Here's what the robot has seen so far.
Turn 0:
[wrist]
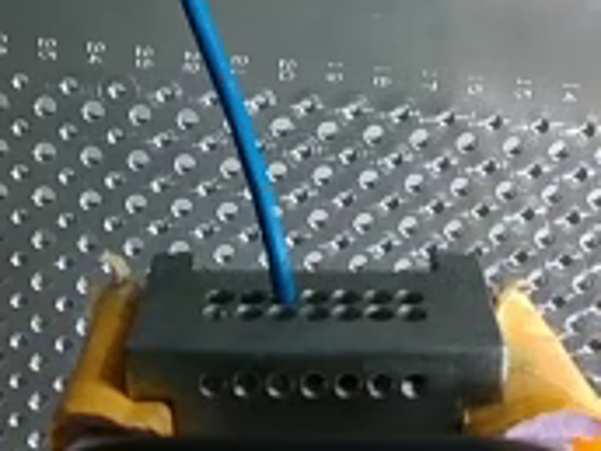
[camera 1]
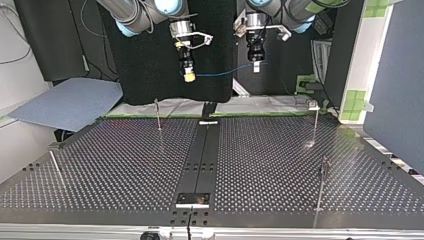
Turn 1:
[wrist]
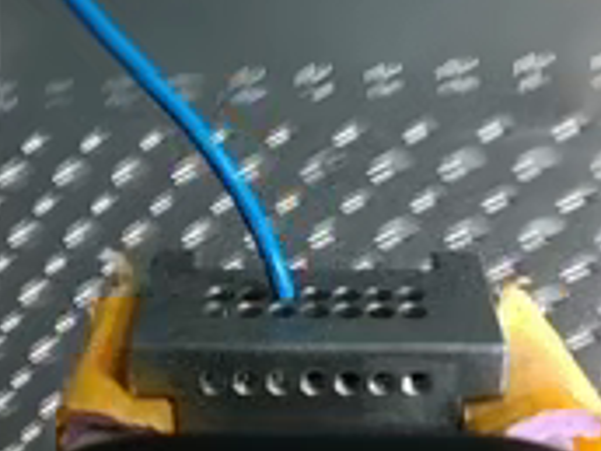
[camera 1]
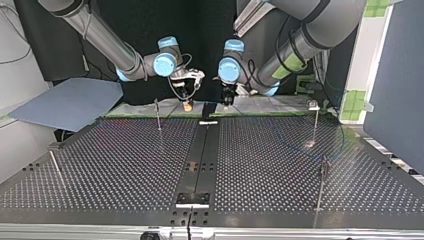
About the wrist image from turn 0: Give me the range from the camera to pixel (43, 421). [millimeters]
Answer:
492 mm
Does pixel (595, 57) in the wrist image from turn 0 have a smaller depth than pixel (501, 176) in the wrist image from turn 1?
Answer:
no
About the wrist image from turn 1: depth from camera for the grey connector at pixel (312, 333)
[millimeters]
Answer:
114 mm
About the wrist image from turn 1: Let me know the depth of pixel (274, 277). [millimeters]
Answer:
122 mm
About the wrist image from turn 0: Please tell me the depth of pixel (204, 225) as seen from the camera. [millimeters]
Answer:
460 mm
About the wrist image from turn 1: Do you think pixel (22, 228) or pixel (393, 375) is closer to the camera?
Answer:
pixel (393, 375)
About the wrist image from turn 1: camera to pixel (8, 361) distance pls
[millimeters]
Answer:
349 mm
